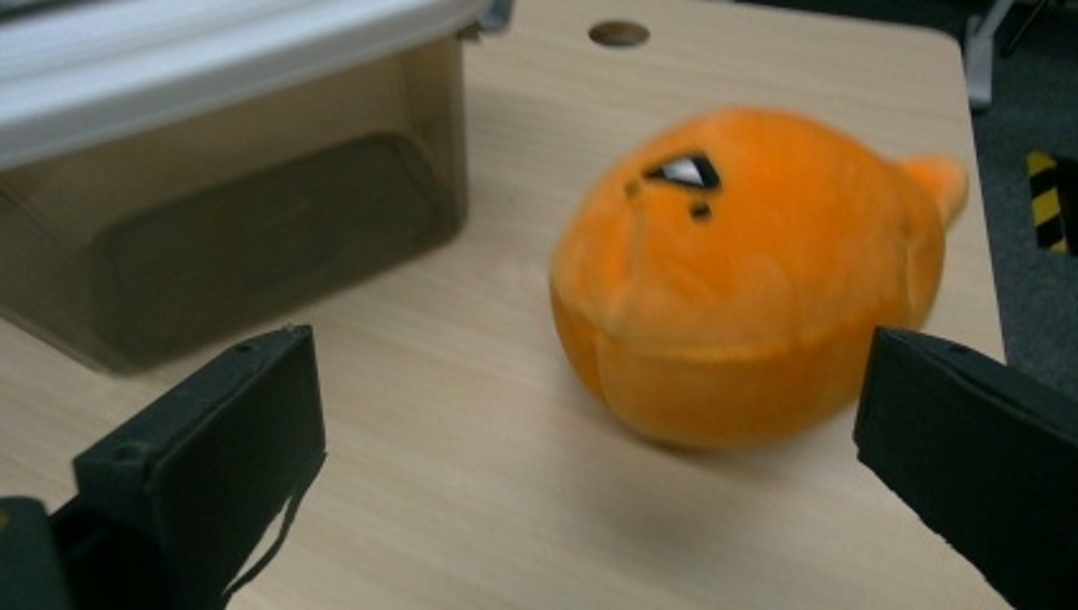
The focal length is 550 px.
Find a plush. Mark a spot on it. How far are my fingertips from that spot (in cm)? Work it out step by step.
Where the fingertips would meet: at (581, 336), depth ≈ 11.2 cm
Plush: at (748, 278), depth ≈ 15.2 cm
Ahead = object depth - fingertip depth = 15.2 - 11.2 = 4.0 cm
Right of the fingertips ≈ 4.9 cm
Down from the fingertips ≈ -1.4 cm
Total distance = sqrt(ahead^2 + right^2 + down^2) = sqrt(4.0^2 + 4.9^2 + (-1.4)^2) = 6.5 cm
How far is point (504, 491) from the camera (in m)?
0.22
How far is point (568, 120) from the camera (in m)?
0.37
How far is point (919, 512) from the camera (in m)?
0.08
